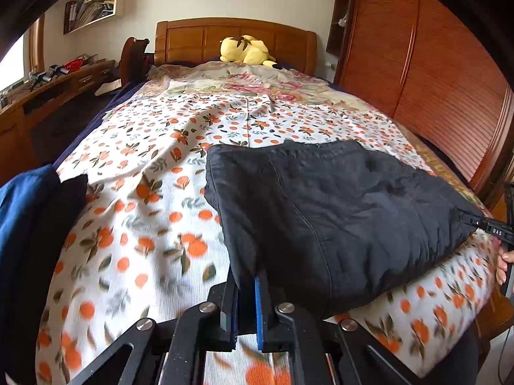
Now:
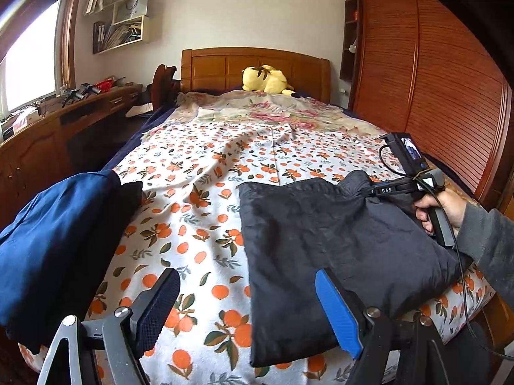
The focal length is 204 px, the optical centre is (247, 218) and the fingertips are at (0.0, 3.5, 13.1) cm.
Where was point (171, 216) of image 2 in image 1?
[114, 218]
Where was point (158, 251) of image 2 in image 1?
[96, 268]
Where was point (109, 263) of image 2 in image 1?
[48, 285]
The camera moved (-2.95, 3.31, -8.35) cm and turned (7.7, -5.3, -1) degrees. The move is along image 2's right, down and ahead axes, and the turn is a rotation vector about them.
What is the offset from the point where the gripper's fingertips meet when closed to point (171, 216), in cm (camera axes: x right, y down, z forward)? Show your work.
Same point in image 1: (114, 218)
Lens distortion: too large to triangulate
Depth ~ 34.0 cm
Right of the camera ~ -13.4 cm
Down from the camera ~ -0.4 cm
From the fingertips = (right, down, depth) - fingertips = (-13.4, -0.4, 34.0) - (0.0, 3.5, 13.1) = (-13.4, -3.9, 20.9) cm
Would the fingertips close on that exact spot? no
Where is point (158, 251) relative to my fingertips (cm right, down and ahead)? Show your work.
Same point in image 1: (96, 268)
Lens distortion: too large to triangulate
Depth ~ 27.4 cm
Right of the camera ~ -12.9 cm
Down from the camera ~ 4.7 cm
From the fingertips = (right, down, depth) - fingertips = (-12.9, 4.7, 27.4) - (0.0, 3.5, 13.1) = (-12.9, 1.2, 14.3) cm
Would the fingertips close on that exact spot? no
